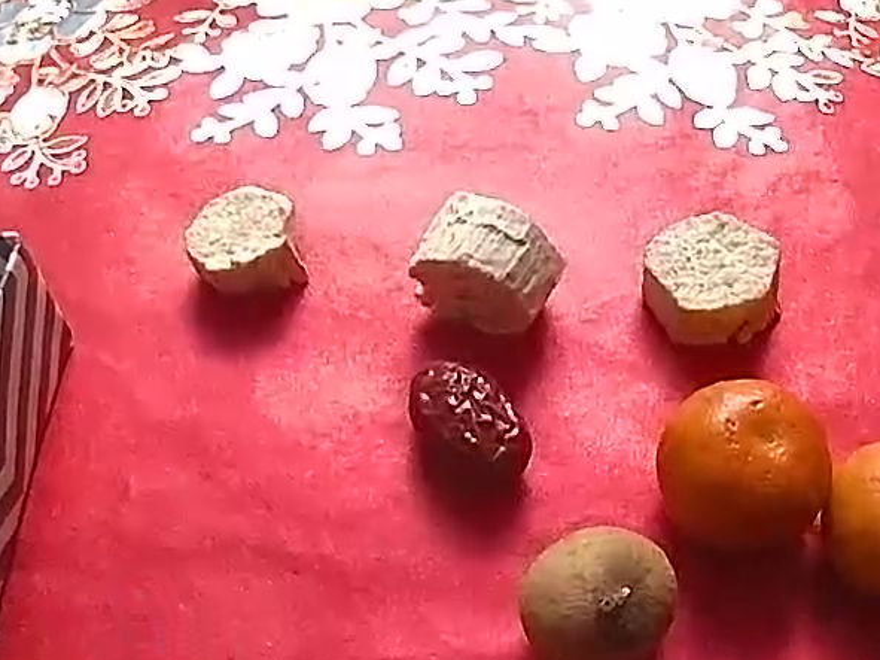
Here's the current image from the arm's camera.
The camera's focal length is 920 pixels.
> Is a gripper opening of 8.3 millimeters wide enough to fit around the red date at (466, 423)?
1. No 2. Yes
1
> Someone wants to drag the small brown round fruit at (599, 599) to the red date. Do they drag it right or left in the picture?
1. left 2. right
1
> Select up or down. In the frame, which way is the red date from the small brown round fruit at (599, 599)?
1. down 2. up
2
